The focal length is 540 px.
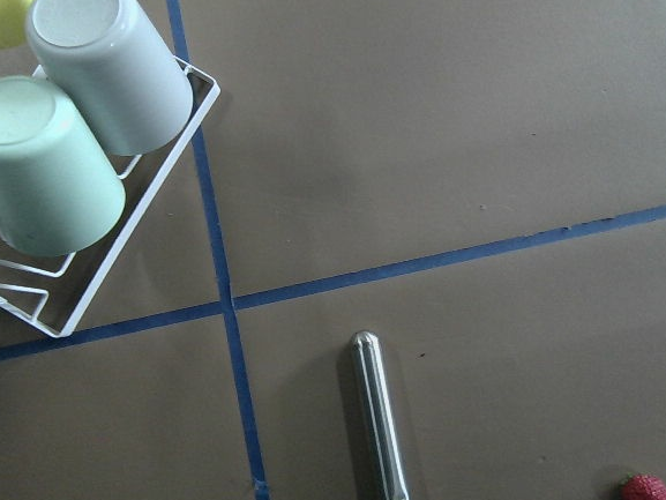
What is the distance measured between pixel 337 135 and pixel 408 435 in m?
0.234

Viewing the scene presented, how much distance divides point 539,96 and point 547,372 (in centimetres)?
21.4

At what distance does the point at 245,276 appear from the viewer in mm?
410

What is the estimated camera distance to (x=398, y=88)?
427mm

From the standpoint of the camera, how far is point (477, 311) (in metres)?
0.405

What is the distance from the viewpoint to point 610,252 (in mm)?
410

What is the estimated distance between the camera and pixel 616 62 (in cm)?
42.9

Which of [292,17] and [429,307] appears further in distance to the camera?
[292,17]

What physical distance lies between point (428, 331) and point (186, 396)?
0.187 m

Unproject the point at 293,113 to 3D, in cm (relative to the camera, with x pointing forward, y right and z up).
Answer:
(42.5, -3.1, 10.8)

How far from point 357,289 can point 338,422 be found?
99 millimetres

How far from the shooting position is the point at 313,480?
0.391 m

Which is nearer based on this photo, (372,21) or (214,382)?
(214,382)

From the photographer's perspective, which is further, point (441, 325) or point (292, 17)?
point (292, 17)

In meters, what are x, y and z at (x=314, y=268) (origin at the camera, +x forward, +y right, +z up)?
(0.410, -0.014, -0.014)

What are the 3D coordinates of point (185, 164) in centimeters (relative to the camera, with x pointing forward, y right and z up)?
(42.0, -11.5, 6.7)

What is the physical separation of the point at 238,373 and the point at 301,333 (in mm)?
56

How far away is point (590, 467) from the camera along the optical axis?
1.281ft

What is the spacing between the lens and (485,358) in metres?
0.401

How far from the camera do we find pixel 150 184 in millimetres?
415

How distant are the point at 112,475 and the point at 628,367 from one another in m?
0.389
